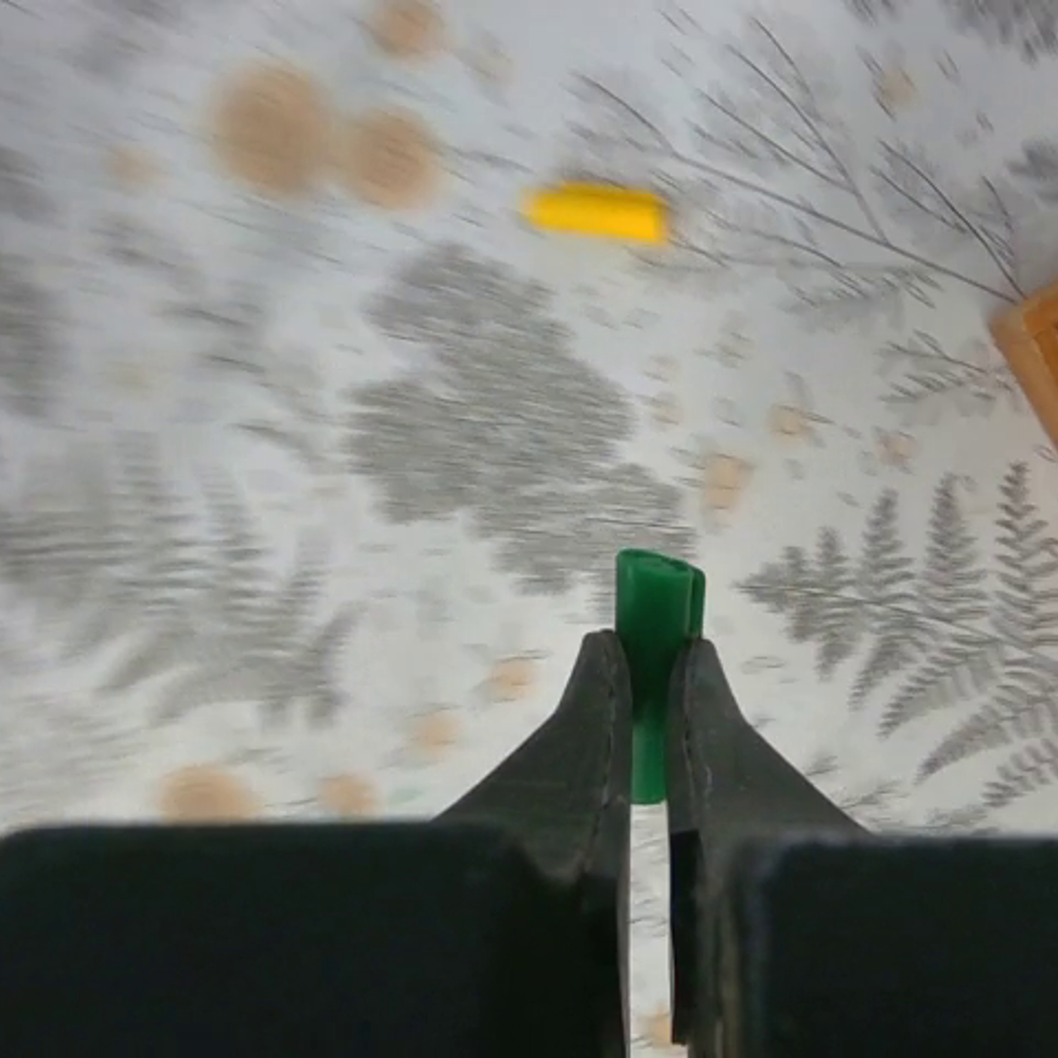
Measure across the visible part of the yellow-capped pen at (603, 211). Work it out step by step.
Physical size ≈ 4.3 cm
Opposite edges: (524, 201), (666, 219)
Size in pixels = √((666 - 524)² + (219 - 201)²) = 143 px
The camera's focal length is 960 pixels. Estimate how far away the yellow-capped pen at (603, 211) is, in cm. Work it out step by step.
Depth = focal length × physical size / size in pixels = 960 × 4.3 / 143 = 28.9 cm
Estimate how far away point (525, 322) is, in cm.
29.4
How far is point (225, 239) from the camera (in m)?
0.307
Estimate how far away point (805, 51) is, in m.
0.267
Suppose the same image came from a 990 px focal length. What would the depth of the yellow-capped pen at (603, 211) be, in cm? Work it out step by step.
Depth = focal length × physical size / size in pixels = 990 × 4.3 / 143 = 29.8 cm
